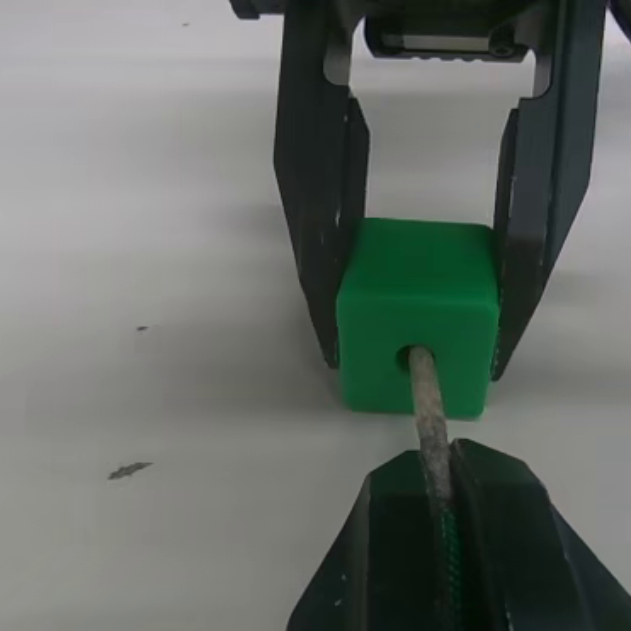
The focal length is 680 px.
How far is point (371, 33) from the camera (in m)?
0.139
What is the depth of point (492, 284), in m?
0.121
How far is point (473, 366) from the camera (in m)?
0.124
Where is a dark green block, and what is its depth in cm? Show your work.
Pixel: (415, 341)
Edge pixels: (336, 313), (499, 323)
Span in the image = sqrt((499 - 336)^2 + (323 - 313)^2) = 163 px
Actual span: about 2.9 cm
Distance from the camera = focal length * actual span / span in the image = 680 * 2.9 / 163 = 12.1 cm
